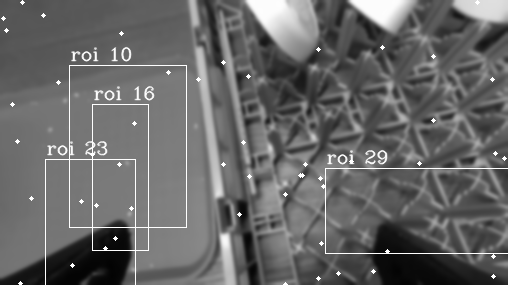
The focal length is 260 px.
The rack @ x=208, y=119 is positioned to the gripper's left.
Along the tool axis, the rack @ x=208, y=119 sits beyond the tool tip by 15.7 centimetres.
